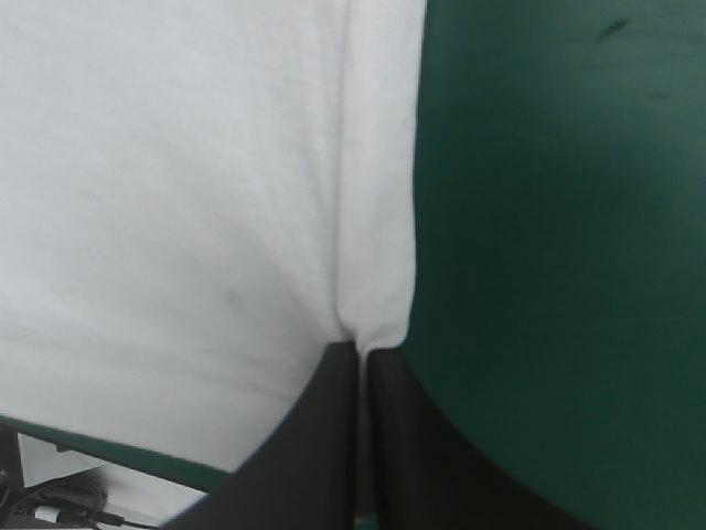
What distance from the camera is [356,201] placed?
0.123m

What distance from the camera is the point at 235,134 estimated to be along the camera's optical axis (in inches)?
5.08

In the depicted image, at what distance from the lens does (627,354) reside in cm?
14.0

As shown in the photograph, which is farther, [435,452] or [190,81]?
[190,81]

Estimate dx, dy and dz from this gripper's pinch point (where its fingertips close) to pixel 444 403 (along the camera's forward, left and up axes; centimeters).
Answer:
(3.6, -2.5, -1.5)

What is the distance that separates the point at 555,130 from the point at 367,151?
0.041 m

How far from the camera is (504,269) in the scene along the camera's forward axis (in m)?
0.135

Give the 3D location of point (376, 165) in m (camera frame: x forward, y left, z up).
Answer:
(0.120, -0.005, 0.016)

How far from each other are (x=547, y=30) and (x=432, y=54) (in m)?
0.023

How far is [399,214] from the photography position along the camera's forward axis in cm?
12.7

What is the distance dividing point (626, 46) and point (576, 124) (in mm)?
17

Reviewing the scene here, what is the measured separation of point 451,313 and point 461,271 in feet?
0.043

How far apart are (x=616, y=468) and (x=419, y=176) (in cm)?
10.5

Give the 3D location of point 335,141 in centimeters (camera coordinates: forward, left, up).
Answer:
(12.2, 0.4, 2.2)

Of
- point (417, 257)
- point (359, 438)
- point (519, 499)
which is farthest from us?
point (417, 257)

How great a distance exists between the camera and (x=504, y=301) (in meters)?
0.139

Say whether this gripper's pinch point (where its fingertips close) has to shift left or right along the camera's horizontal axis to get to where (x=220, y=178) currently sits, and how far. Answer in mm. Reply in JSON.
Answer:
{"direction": "left", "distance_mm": 34}

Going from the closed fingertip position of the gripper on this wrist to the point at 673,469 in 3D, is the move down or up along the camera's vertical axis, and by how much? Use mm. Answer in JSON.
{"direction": "down", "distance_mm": 33}

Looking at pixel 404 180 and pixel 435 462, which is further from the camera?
pixel 404 180

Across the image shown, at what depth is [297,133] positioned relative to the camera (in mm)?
125

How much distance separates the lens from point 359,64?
113 mm

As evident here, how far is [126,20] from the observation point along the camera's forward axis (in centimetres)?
12.2

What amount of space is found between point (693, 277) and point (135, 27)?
5.49 inches

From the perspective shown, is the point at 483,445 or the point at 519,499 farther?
the point at 483,445

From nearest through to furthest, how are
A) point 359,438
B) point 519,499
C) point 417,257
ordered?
1. point 519,499
2. point 359,438
3. point 417,257

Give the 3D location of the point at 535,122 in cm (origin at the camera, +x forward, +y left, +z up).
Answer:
(11.8, -4.0, 2.5)

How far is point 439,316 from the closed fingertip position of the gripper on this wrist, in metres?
0.034
